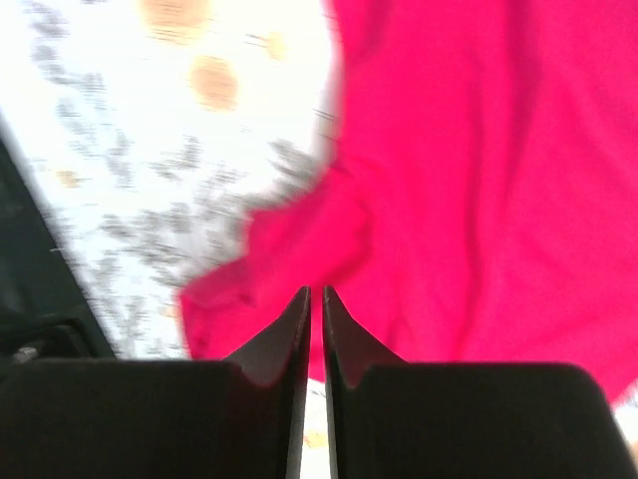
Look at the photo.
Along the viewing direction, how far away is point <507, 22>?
Maybe 0.184 meters.

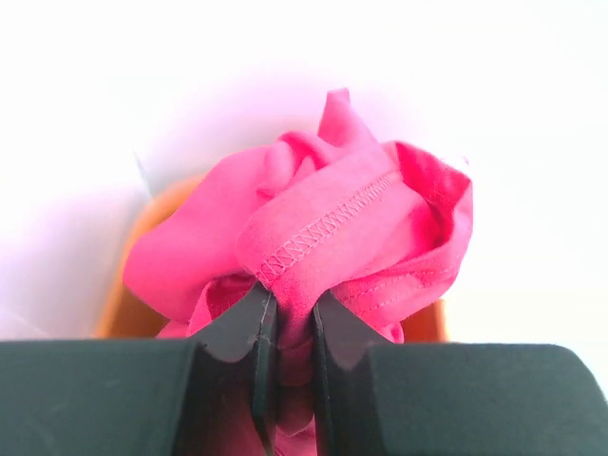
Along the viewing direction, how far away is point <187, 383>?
Maybe 0.036 meters.

